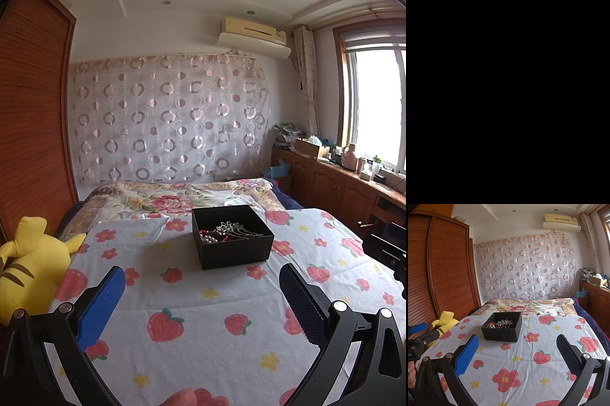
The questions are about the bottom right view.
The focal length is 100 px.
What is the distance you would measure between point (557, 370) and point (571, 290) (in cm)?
220.1

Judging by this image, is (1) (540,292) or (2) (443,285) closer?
(2) (443,285)

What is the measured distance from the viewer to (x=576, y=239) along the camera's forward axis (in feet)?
4.610

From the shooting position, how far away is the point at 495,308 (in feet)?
4.382

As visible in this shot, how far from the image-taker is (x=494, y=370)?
214 millimetres

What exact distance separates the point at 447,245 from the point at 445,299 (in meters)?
0.666

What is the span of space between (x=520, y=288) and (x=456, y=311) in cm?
152.1

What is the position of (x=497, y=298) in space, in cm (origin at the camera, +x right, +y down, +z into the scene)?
(-29.1, -17.2, 242.3)

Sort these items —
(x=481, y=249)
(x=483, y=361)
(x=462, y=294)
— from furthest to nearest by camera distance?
(x=481, y=249) > (x=462, y=294) > (x=483, y=361)

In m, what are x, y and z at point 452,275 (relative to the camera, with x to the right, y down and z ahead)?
(-0.696, -0.360, 0.994)

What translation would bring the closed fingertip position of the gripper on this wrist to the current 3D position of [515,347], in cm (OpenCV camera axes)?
(0.5, 9.7, 16.4)

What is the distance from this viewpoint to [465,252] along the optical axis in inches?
46.19

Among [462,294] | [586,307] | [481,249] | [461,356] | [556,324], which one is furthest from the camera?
[481,249]

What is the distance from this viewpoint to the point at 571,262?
164.8 cm

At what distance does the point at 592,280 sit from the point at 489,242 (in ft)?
7.881

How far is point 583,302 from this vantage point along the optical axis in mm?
1434

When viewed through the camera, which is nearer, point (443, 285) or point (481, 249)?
point (443, 285)

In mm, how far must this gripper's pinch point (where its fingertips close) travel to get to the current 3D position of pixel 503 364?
164

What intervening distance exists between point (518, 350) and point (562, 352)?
21.6 centimetres

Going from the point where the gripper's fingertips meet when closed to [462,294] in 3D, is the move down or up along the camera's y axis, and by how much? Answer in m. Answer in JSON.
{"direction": "up", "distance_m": 0.189}

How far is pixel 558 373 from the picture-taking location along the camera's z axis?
168mm

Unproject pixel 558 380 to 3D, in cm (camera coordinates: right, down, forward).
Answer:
(11.2, 17.6, 14.8)

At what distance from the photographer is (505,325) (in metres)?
0.374

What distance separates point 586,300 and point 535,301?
42.42 inches

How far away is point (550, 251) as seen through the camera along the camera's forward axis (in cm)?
171.0

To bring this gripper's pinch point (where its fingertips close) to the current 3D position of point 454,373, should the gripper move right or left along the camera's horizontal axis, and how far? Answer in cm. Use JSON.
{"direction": "left", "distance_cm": 5.3}

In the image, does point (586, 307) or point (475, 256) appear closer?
point (586, 307)
